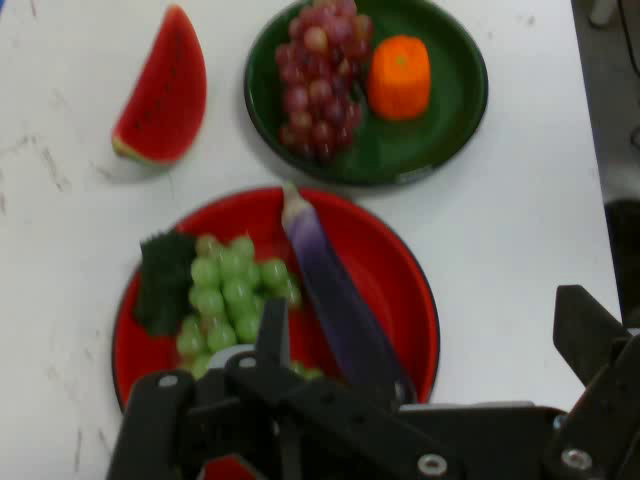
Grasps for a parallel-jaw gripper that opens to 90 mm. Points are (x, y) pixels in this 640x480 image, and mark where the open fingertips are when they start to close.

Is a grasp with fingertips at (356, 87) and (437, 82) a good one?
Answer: Yes

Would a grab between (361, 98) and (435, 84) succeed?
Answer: Yes

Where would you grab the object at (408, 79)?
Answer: [[357, 87], [435, 82]]

